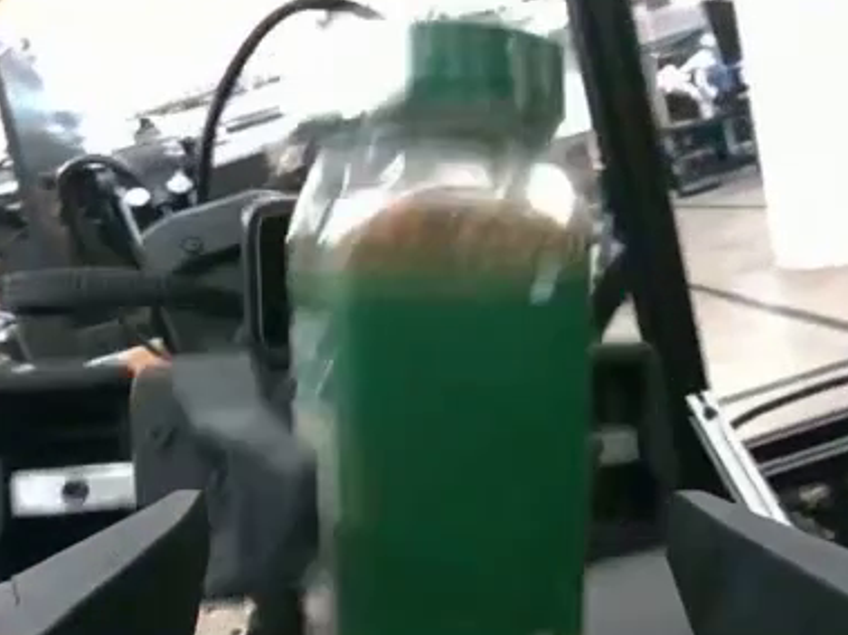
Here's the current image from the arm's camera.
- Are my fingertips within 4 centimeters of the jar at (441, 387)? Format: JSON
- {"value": true}
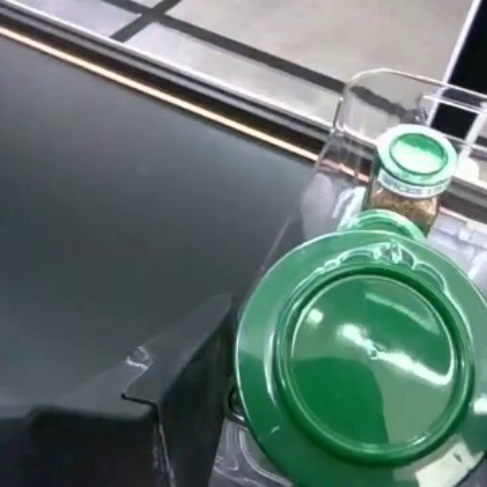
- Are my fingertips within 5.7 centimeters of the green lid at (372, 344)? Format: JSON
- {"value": true}
